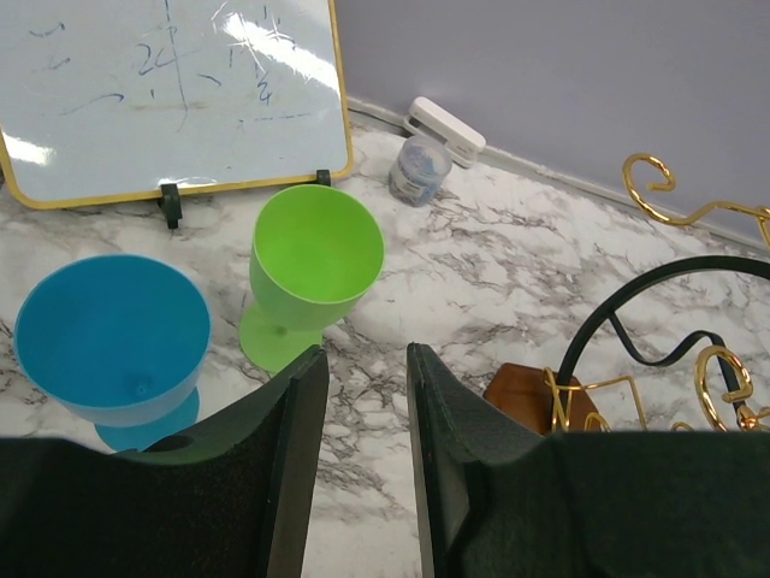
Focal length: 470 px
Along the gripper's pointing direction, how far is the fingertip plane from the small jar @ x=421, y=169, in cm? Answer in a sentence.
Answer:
Along where the gripper points, the separation between its tips and the small jar @ x=421, y=169 is 34.1 cm.
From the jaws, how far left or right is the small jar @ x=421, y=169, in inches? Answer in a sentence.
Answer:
In the left-right direction, the small jar @ x=421, y=169 is displaced from the claw by 1.7 in right.
